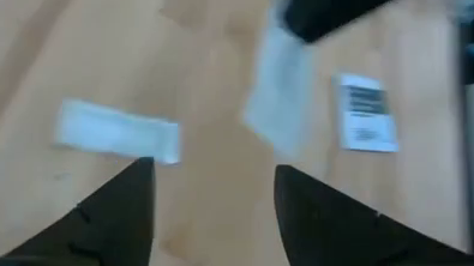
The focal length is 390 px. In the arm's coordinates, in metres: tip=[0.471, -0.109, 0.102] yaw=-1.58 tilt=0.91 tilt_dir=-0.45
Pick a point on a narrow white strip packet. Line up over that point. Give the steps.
Narrow white strip packet: pixel (99, 128)
Where the gripper would land: (116, 224)
Gap right in the image ≈ -0.013 m
Gap up in the image ≈ 0.044 m
Image right, in the arm's axes = (cos(yaw), sin(yaw)) = (cos(-1.58), sin(-1.58)) = (-0.009, -1.000)
Image up, in the arm's axes = (-sin(yaw), cos(yaw)) = (1.000, -0.009)
Move = gap right × image right + gap up × image up = -0.013 × (-0.009, -1.000) + 0.044 × (1.000, -0.009) = (0.044, 0.013) m
Goal = tip + move = (0.471, -0.109) + (0.044, 0.013) = (0.515, -0.096) m
Distance to move = √(0.044² + 0.013²) = 0.046 m
Lined up to begin with (within 0.02 m)? 0.046 ≥ 0.02, so no
